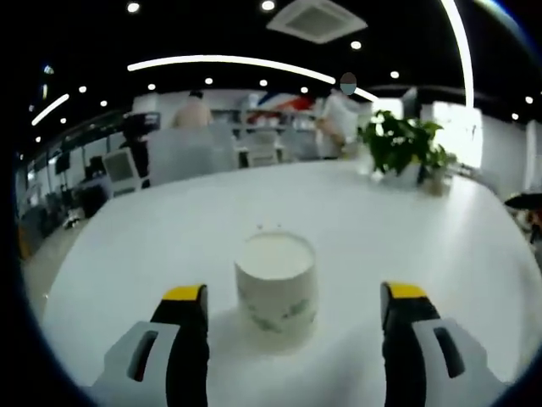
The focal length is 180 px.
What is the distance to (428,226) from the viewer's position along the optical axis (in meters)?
0.308

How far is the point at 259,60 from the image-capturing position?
2637 millimetres

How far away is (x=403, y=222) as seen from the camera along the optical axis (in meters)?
0.332

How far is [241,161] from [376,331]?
8.915ft

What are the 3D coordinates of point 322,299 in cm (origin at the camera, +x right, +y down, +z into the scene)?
(3.5, 9.5, 17.1)

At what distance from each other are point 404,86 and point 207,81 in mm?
5108

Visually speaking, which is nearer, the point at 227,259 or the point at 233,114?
the point at 227,259

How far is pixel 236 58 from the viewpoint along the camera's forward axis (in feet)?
7.849

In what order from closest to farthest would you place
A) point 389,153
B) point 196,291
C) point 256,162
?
point 196,291, point 389,153, point 256,162

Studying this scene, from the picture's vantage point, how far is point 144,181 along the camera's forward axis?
1227mm

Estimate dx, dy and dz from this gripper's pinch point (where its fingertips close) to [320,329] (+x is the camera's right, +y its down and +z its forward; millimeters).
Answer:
(31, 59, 12)

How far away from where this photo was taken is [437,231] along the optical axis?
288 mm

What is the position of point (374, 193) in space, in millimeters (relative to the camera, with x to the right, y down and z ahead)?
(265, -47, 517)

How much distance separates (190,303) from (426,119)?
19.602 feet

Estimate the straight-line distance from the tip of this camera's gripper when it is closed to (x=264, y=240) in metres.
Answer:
0.032

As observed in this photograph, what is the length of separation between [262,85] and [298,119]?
5.166ft

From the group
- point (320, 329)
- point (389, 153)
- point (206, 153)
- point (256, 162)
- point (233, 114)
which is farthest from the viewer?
point (233, 114)

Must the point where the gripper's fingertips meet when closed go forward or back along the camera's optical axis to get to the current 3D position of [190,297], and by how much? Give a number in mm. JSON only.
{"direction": "back", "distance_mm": 40}

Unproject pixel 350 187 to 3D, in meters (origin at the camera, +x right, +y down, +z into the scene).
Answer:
(0.200, -0.069, 0.570)

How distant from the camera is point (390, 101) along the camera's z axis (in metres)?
4.380

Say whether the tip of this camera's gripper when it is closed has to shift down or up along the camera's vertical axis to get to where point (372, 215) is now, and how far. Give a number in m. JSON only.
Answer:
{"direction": "up", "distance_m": 0.035}

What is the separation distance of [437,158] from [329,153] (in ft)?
3.206

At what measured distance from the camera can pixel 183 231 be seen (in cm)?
29.6

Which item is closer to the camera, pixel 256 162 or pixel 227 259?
pixel 227 259

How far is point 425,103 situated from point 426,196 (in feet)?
18.020

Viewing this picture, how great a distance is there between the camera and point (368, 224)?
0.329m

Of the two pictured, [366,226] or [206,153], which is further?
[206,153]
